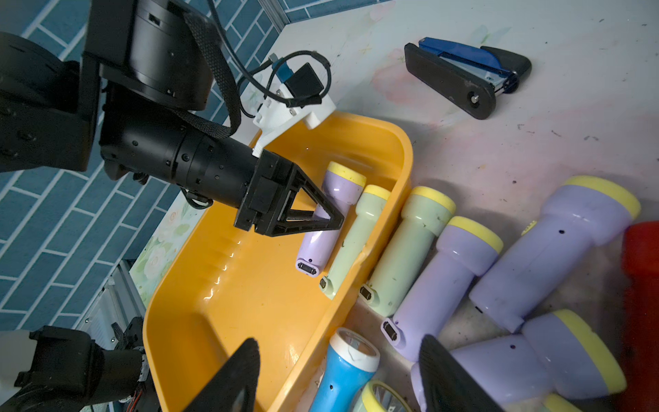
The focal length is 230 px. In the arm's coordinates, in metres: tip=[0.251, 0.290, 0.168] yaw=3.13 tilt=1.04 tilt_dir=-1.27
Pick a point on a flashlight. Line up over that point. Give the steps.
Flashlight: pixel (591, 209)
Going straight down, the gripper lands at: (402, 348)
Offset right in the image ≈ 0.146 m
Offset up in the image ≈ 0.081 m
Image right, in the arm's axes = (cos(yaw), sin(yaw)) = (cos(3.13), sin(3.13)) = (-1.000, 0.012)
Image up, in the arm's axes = (-sin(yaw), cos(yaw)) = (-0.012, -1.000)
Move = offset right × image right + offset up × image up = 0.146 × (-1.000, 0.012) + 0.081 × (-0.012, -1.000) = (-0.147, -0.079) m
Goal = tip + move = (0.251, 0.290) + (-0.147, -0.079) = (0.104, 0.211) m
Distance to move = √((-0.147)² + (-0.079)²) = 0.167 m
Lined up already (within 0.02 m)? 0.167 ≥ 0.02, so no
